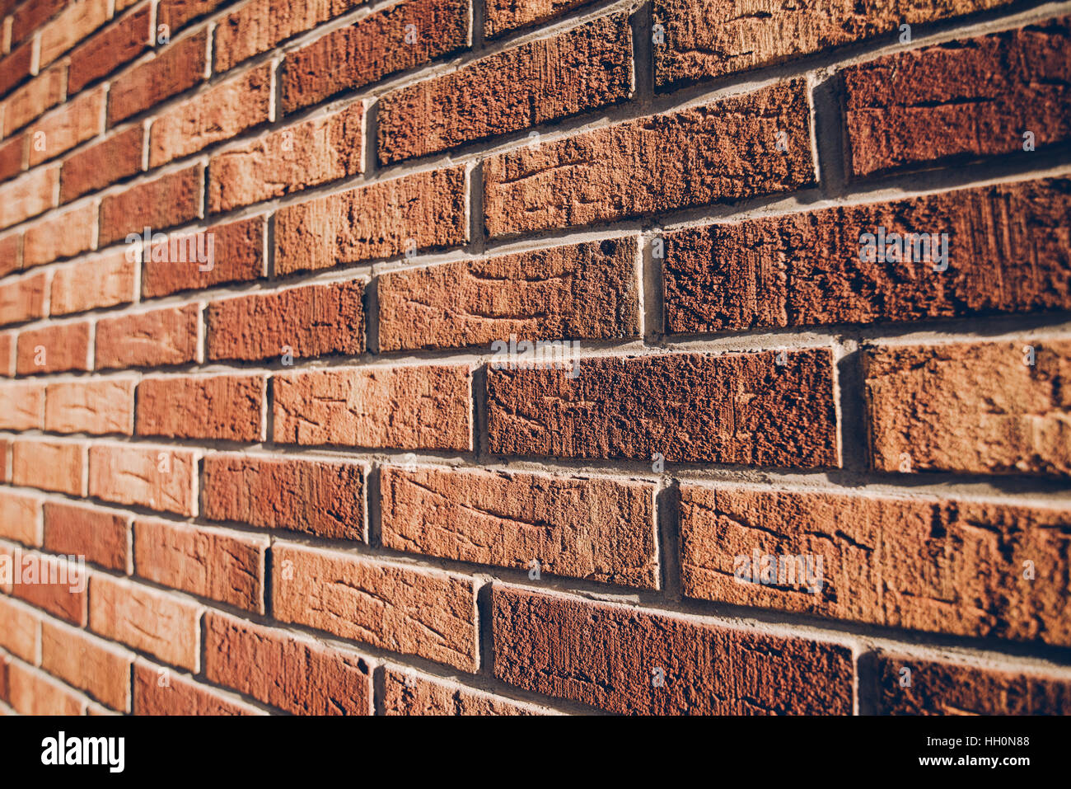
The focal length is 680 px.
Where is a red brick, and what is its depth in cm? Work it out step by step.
Location: (665, 653)
Endpoints: (495, 637), (852, 688)
Apparent size = √((852 - 495)² + (688 - 637)²) = 361 px
Actual size ≈ 21.0 cm
Distance = focal length · actual size / apparent size = 680 · 21.0 / 361 = 39.6 cm
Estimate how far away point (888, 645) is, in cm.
34.5
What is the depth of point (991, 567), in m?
0.324
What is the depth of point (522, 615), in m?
0.437
